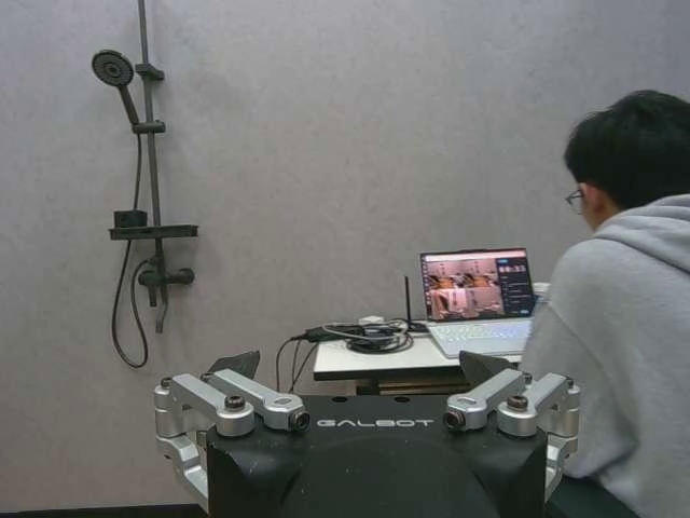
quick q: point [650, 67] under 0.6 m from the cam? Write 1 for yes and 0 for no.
0

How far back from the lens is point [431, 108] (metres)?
1.51

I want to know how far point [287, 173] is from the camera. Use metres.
1.53

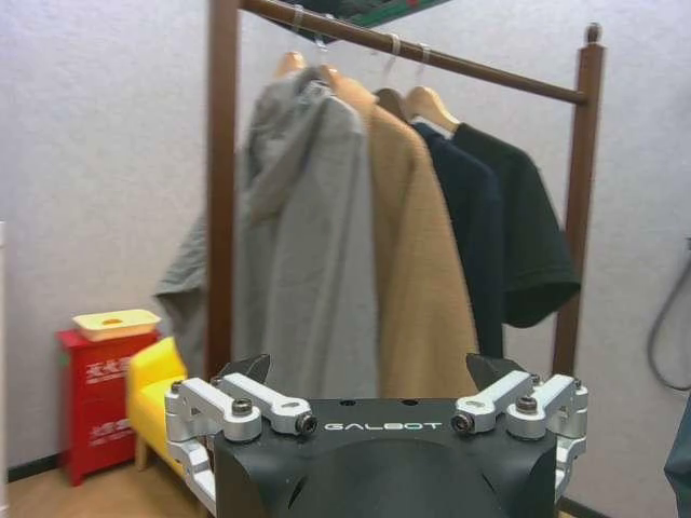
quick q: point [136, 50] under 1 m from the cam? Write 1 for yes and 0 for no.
0

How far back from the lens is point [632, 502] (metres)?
1.38

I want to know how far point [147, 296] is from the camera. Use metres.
1.81

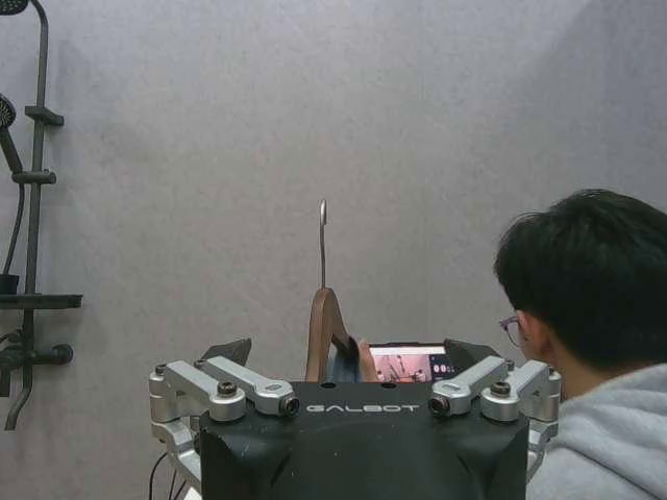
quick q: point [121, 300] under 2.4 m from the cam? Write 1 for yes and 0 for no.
1

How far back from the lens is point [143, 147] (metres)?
1.28

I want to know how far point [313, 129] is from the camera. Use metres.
1.32

